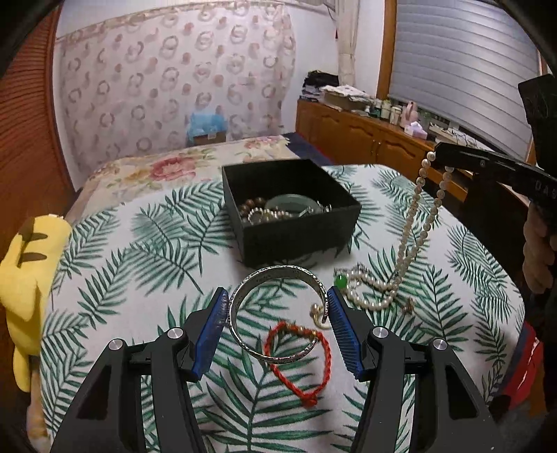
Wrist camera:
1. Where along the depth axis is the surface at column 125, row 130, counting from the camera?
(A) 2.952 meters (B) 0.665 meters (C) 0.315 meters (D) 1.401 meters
(D) 1.401 meters
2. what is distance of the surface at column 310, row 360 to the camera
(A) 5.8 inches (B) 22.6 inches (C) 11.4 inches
(A) 5.8 inches
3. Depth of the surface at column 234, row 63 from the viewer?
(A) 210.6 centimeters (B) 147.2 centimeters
(B) 147.2 centimeters
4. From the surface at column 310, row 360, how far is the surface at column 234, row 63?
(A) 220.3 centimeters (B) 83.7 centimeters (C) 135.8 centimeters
(A) 220.3 centimeters
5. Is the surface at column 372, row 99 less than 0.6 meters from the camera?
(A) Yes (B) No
(B) No
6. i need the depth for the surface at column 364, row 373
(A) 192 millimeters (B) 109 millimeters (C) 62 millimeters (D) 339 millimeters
(C) 62 millimeters
